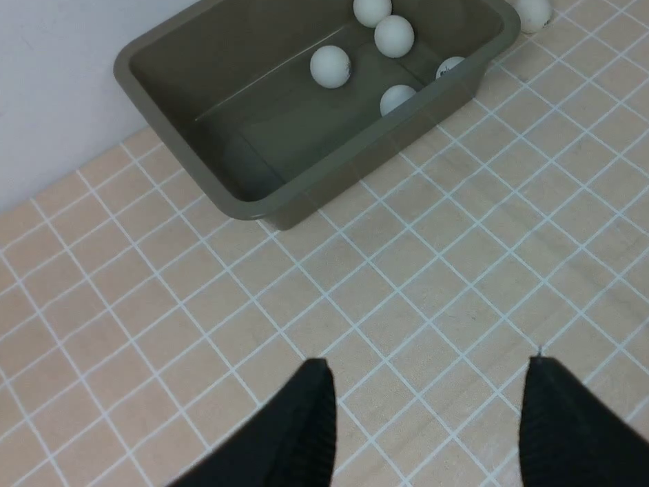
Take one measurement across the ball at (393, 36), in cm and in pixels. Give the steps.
Actual span ≈ 3.9 cm
Edges: (374, 36), (413, 36)
Span in the image = 413 - 374 = 39 px
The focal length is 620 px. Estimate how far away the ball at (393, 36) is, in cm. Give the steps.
Distance = focal length × actual span / span in the image = 620 × 3.9 / 39 = 62.0 cm
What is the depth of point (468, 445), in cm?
46.4
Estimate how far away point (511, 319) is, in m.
0.507
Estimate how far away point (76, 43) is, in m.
0.527
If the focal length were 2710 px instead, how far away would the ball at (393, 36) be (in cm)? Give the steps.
Distance = focal length × actual span / span in the image = 2710 × 3.9 / 39 = 271.0 cm
